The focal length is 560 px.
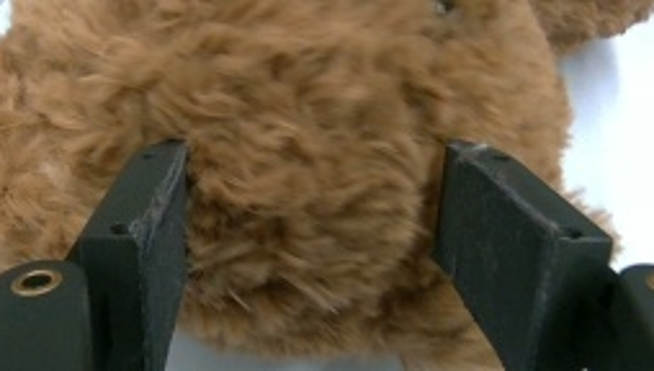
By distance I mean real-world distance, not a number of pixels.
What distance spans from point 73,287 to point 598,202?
180mm

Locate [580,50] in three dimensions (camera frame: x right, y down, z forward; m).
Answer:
(0.101, -0.055, 0.232)

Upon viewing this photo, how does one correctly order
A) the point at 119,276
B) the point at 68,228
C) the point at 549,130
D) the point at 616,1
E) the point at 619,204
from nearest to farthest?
the point at 119,276, the point at 68,228, the point at 549,130, the point at 616,1, the point at 619,204

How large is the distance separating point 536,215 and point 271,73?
0.148 feet

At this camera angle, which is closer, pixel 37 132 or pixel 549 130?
pixel 37 132

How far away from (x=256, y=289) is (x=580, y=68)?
0.599 ft

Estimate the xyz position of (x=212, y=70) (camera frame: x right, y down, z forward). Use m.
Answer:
(-0.019, -0.019, 0.091)

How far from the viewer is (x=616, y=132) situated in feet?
0.695

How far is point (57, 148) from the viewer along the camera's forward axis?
0.301 feet

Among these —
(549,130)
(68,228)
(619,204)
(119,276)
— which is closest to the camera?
(119,276)

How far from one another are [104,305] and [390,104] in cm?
5.4

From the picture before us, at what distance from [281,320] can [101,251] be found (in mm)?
41

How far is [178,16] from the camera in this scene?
0.300 feet

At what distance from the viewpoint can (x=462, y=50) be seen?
10.0 centimetres

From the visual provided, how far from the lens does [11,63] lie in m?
0.098

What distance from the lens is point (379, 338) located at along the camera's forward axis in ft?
0.355

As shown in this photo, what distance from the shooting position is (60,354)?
5.2 centimetres

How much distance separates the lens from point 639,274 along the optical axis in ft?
0.232

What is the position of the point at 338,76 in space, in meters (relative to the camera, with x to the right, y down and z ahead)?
(0.002, -0.018, 0.092)

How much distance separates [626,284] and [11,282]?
0.071 m

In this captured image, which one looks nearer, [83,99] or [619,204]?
[83,99]

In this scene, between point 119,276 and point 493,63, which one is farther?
point 493,63

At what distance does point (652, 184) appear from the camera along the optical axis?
20.1cm
